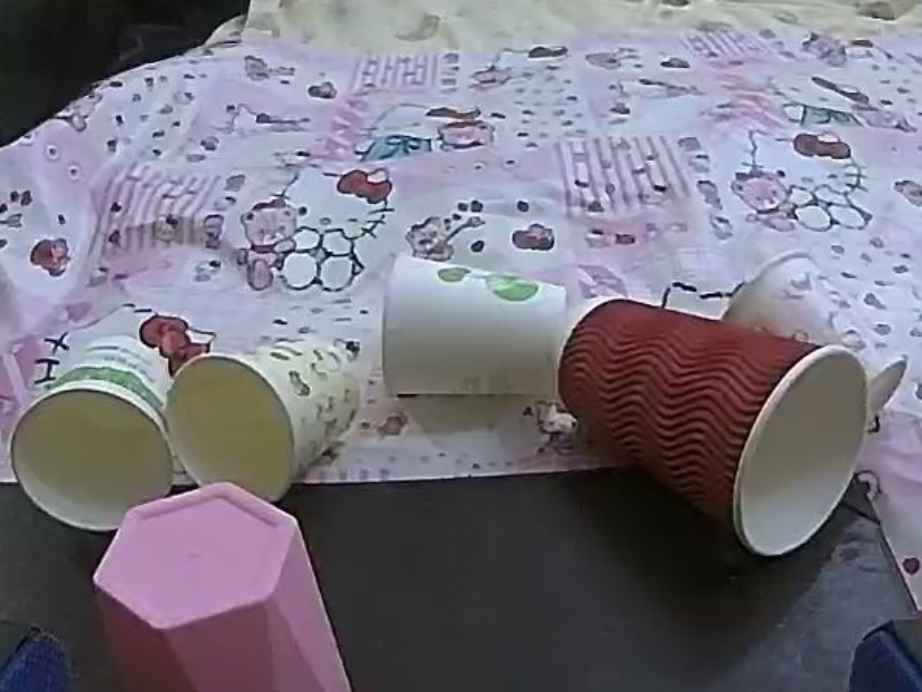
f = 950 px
Moving the pink hexagonal cup at pixel (218, 630) horizontally to reach the red ribbed paper cup at pixel (749, 422): right or left?
Right.

If the pink hexagonal cup at pixel (218, 630) is the reference, is the red ribbed paper cup at pixel (749, 422) farther from the camera or closer?
Farther.

The red ribbed paper cup at pixel (749, 422) narrower than 10 centimetres? (Y/N)
Y.

The red ribbed paper cup at pixel (749, 422) remains still. In the picture, must the pink hexagonal cup at pixel (218, 630) travel down or up to get to it?
Up.

